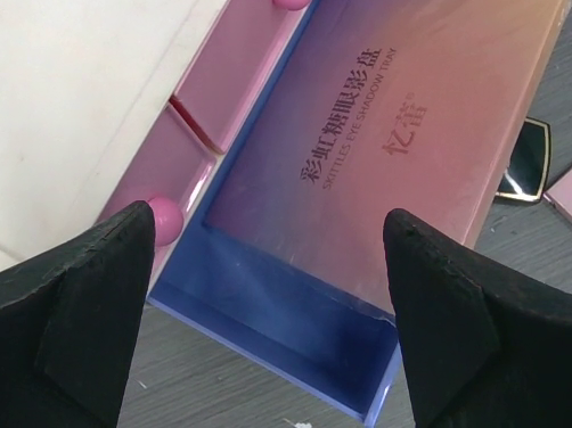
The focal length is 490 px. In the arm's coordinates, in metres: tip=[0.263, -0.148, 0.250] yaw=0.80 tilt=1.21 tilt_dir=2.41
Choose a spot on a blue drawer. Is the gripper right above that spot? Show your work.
Blue drawer: pixel (292, 322)
Going straight down, the gripper lands at: (289, 260)
Offset right in the picture ~ -0.003 m
Offset up in the picture ~ -0.029 m
Picture right, in the arm's axes = (cos(yaw), sin(yaw)) = (cos(0.80), sin(0.80)) = (0.697, 0.717)
Picture up, in the arm's axes = (-sin(yaw), cos(yaw)) = (-0.717, 0.697)
Move = offset right * picture right + offset up * picture up = -0.003 * (0.697, 0.717) + (-0.029) * (-0.717, 0.697) = (0.019, -0.022) m
Target = tip + move = (0.263, -0.148) + (0.019, -0.022) = (0.282, -0.170) m
Length of the move = sqrt(0.019**2 + (-0.022)**2) = 0.029 m
Lined up (within 0.02 m)? 0.029 >= 0.02, so no
